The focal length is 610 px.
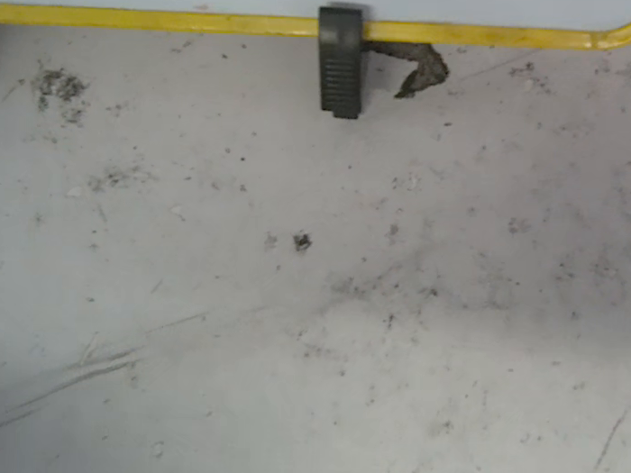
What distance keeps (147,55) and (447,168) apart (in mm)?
114

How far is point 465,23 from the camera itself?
0.182 metres

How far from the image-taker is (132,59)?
0.780ft

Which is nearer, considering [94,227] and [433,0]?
[433,0]

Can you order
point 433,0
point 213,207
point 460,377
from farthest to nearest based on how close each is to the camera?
1. point 213,207
2. point 460,377
3. point 433,0

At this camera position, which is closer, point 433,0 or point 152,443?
point 433,0

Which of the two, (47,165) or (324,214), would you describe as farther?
(47,165)

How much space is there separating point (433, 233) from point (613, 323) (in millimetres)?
69

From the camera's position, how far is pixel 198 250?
0.736 feet

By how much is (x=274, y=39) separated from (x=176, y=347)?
0.342 ft

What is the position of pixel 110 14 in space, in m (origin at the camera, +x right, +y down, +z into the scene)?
(-0.062, -0.066, 0.211)

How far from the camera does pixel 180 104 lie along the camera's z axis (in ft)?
0.762

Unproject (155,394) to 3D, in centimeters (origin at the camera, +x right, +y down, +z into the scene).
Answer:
(-4.7, 4.6, 22.1)

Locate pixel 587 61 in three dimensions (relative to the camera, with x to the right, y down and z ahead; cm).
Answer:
(10.0, -6.0, 20.5)

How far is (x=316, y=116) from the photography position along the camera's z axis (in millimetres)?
222

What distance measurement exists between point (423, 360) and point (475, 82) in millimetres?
94

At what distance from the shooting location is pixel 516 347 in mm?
199

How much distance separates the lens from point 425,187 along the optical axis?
0.212 meters

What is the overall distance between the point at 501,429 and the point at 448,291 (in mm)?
45

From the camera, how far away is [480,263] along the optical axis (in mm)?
205

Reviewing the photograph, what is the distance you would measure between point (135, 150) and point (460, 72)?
11.6cm

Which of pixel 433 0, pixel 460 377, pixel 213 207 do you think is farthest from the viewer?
pixel 213 207

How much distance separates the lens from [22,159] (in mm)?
240
